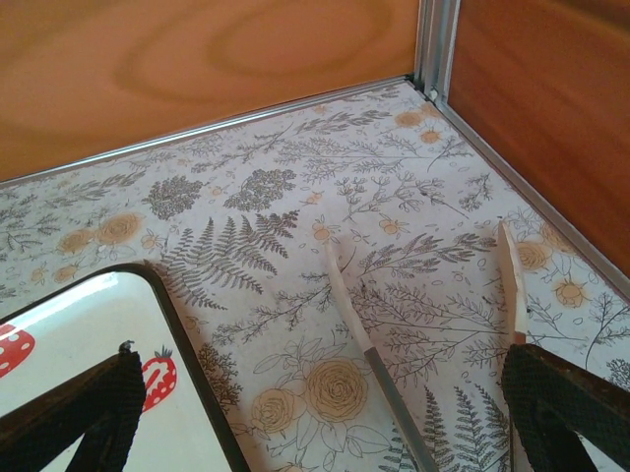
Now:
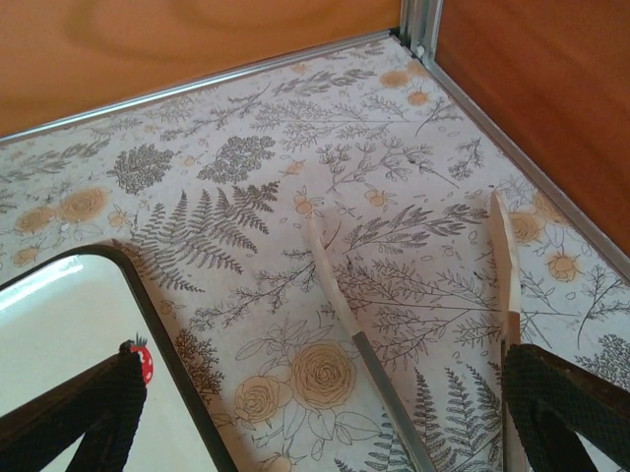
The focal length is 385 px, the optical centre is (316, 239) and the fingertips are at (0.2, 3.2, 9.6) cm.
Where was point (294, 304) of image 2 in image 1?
[310, 322]
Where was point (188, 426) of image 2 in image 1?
[208, 433]
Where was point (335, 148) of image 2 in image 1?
[351, 181]
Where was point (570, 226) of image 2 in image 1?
[577, 255]
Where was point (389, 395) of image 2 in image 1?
[399, 410]
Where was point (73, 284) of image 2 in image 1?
[107, 299]
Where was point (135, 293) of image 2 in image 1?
[163, 308]
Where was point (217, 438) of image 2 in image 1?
[234, 445]
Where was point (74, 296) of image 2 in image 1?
[107, 310]
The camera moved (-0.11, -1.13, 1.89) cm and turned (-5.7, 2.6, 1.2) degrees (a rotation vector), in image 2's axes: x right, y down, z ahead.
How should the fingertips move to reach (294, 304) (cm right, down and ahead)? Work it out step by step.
Same point in image 1: (310, 322)
Lens distortion: small
With the camera's turn undone = (310, 322) rotated by (5.7, -2.6, -1.2) degrees = (294, 283)
Disparity in y = 283 − 304 = -21 px
Pixels from centre = 283 − 239 = 44 px
Depth = (focal length × move down − pixels from centre × move ahead) ÷ disparity = (385 × (-1.13) − 44 × 1.89) ÷ (-21) = (-435.05 − 83.16) ÷ (-21) = -518.21 ÷ (-21) = 24.7 cm
Right of the camera = (x − centre x) × depth ÷ focal length = (294 − 316) × 24.7 ÷ 385 = -1.4 cm
Down from the camera = (y − centre y) × depth ÷ focal length = (304 − 239) × 24.7 ÷ 385 = 4.2 cm
From the fingertips = (right, down, depth) − fingertips = (-1.4, 4.2, 24.7) − (0.2, 3.2, 9.6) = (-1.6, 1.0, 15.1) cm
Between the fingers? no
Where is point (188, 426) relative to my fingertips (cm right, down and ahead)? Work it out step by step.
Same point in image 1: (208, 433)
Lens distortion: small
With the camera's turn undone = (208, 433) rotated by (5.7, -2.6, -1.2) degrees = (198, 392)
Disparity in y = 392 − 426 = -34 px
Pixels from centre = 392 − 239 = 153 px
Depth = (focal length × move down − pixels from centre × move ahead) ÷ disparity = (385 × (-1.13) − 153 × 1.89) ÷ (-34) = (-435.05 − 289.17) ÷ (-34) = -724.22 ÷ (-34) = 21.3 cm
Right of the camera ≈ -7.2 cm
Down from the camera ≈ 10.5 cm
From the fingertips = (right, down, depth) − fingertips = (-7.2, 10.5, 21.3) − (0.2, 3.2, 9.6) = (-7.4, 7.3, 11.7) cm
Between the fingers? no
